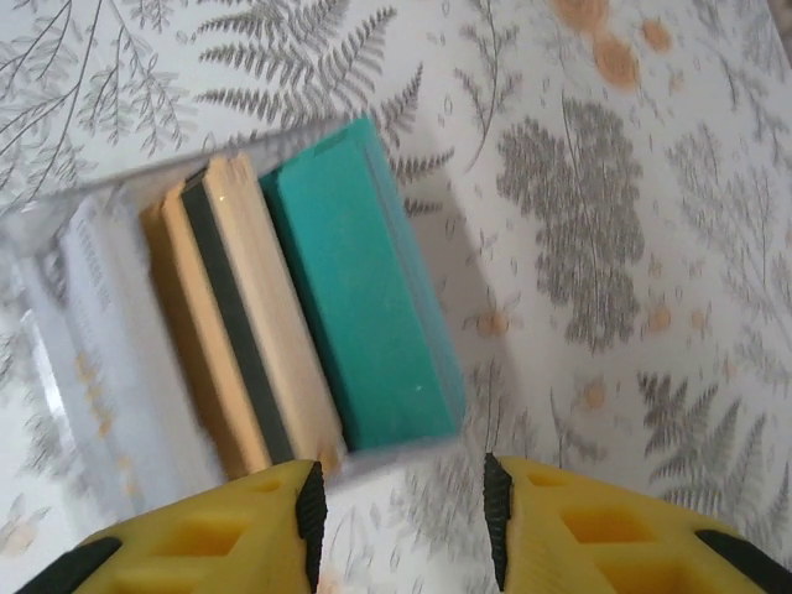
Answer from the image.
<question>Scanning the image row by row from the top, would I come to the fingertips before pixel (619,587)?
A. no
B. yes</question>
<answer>B. yes</answer>
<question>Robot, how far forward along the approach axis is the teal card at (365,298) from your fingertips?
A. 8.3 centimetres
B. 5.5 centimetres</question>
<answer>B. 5.5 centimetres</answer>
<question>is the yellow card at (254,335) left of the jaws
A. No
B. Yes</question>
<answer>B. Yes</answer>
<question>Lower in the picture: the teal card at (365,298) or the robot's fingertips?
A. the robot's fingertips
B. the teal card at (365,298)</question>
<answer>A. the robot's fingertips</answer>
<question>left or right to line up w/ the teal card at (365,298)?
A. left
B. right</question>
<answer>A. left</answer>
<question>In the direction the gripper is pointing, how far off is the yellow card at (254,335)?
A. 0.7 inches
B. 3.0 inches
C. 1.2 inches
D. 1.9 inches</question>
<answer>D. 1.9 inches</answer>
